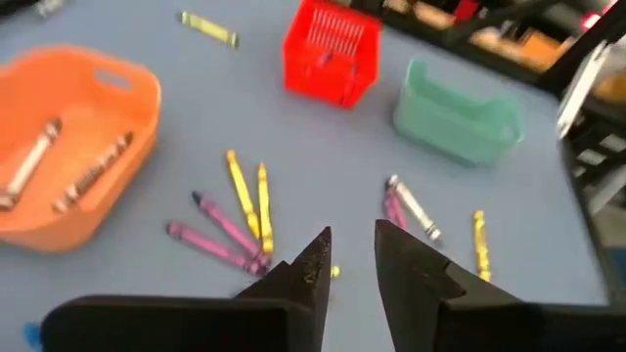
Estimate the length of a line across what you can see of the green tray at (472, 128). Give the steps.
True span ≈ 15.1 cm
Opposite edges: (400, 94), (519, 140)
Span in pixels = sqrt((519 - 400)^2 + (140 - 94)^2) = 128 px
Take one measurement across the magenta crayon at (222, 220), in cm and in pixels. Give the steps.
True span ≈ 9.1 cm
Opposite edges: (192, 192), (269, 263)
Span in pixels = sqrt((269 - 192)^2 + (263 - 192)^2) = 105 px
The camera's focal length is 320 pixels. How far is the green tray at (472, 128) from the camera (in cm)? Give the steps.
Distance from the camera = focal length * true span / span in pixels = 320 * 15.1 / 128 = 37.8 cm
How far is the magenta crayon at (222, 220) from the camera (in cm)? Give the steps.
Distance from the camera = focal length * true span / span in pixels = 320 * 9.1 / 105 = 27.7 cm
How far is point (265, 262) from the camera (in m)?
0.254
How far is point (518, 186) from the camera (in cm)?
40.7
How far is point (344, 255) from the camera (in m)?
0.283
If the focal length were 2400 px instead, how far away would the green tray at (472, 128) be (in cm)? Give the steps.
Distance from the camera = focal length * true span / span in pixels = 2400 * 15.1 / 128 = 283.1 cm
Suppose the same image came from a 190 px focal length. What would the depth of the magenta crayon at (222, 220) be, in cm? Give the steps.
Distance from the camera = focal length * true span / span in pixels = 190 * 9.1 / 105 = 16.5 cm
